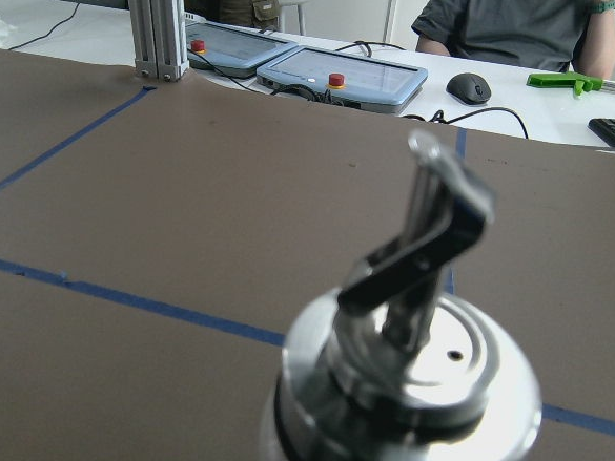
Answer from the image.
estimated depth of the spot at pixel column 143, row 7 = 599 millimeters.
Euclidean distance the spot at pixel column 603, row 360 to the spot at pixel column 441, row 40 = 1344 millimeters.
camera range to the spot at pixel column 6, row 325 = 305 millimeters.
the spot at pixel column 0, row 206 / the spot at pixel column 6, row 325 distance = 146 millimeters.
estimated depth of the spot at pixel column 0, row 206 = 406 millimeters.
